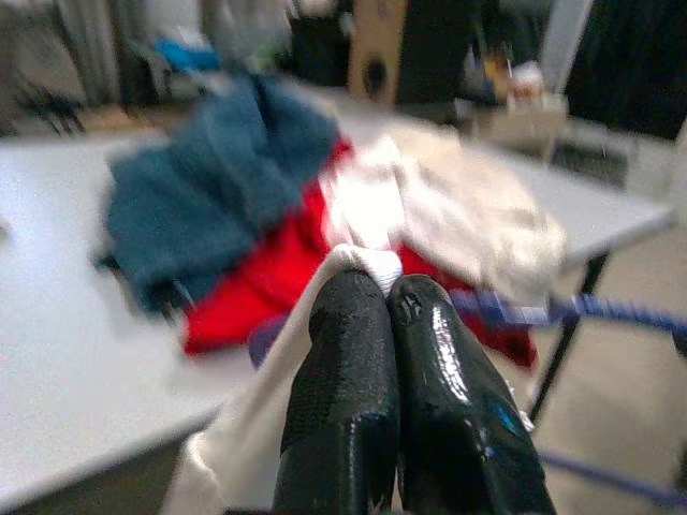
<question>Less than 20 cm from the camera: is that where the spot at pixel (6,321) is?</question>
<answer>no</answer>
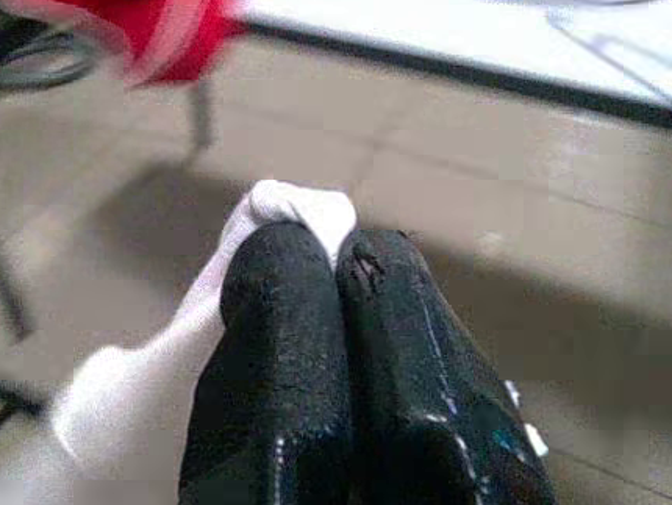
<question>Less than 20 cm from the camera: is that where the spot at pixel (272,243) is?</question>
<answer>yes</answer>
